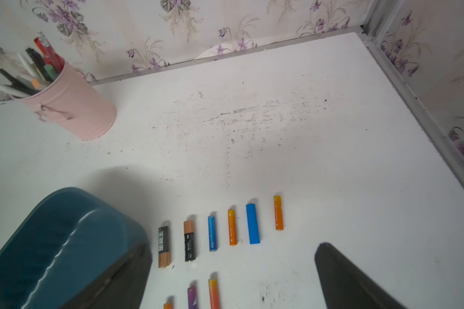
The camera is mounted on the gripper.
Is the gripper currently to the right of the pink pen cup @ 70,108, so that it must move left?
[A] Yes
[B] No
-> [A]
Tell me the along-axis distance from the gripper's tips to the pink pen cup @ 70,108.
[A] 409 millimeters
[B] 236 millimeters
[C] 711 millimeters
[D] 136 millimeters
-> [B]
